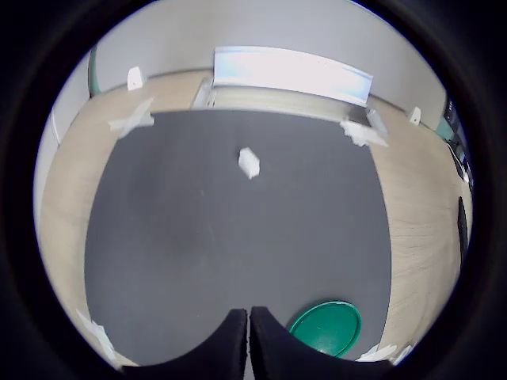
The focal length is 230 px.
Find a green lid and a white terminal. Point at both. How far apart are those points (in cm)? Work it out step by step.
Green lid: at (326, 326), depth ≈ 17.5 cm
White terminal: at (249, 163), depth ≈ 23.8 cm
Offset in the image plane ≈ 18.6 cm
Depth offset = 23.8 - 17.5 = 6.3 cm
Straight-line distance = sqrt(offset in the image plane^2 + depth offset^2) = sqrt(18.6^2 + 6.3^2) = 19.6 cm
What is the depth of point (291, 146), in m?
0.280
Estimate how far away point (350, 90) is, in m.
0.362
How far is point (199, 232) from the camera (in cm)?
21.6
